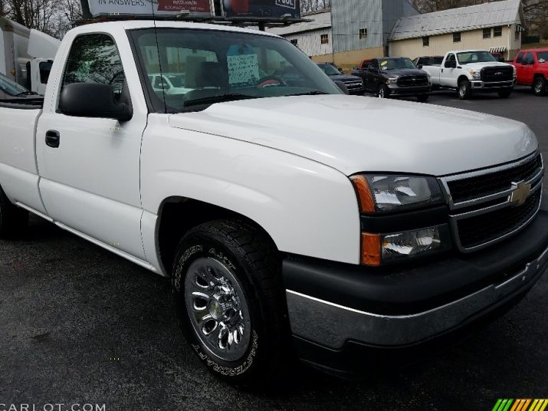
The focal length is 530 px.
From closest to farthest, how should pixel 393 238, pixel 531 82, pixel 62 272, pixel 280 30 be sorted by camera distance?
pixel 393 238 < pixel 62 272 < pixel 531 82 < pixel 280 30

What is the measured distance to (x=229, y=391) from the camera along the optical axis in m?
2.65

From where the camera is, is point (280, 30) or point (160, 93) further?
point (280, 30)

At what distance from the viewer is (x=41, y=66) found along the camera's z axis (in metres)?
14.2

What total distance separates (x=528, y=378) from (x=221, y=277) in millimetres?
1653

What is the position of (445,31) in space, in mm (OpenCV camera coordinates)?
(14018, -14241, 43452)

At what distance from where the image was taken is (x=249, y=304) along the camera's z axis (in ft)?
7.65

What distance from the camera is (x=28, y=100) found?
575 centimetres

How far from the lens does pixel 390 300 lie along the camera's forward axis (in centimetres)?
196

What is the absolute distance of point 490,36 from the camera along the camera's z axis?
41697 mm

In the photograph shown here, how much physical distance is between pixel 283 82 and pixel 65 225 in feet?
6.22

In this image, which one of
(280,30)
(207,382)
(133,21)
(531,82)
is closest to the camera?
(207,382)

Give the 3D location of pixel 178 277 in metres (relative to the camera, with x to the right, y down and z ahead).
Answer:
(-0.50, 0.38, 2.79)

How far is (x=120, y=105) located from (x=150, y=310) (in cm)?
141

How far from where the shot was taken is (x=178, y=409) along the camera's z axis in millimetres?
2507

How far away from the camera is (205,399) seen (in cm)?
258

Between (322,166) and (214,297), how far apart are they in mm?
963

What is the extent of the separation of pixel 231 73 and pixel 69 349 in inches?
75.6

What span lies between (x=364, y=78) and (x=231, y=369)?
21874mm

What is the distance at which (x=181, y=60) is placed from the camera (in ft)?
10.2

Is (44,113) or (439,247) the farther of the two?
(44,113)

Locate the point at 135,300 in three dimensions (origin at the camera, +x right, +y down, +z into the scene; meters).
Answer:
(-0.98, 0.67, 3.73)

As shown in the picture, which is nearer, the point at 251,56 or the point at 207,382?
the point at 207,382
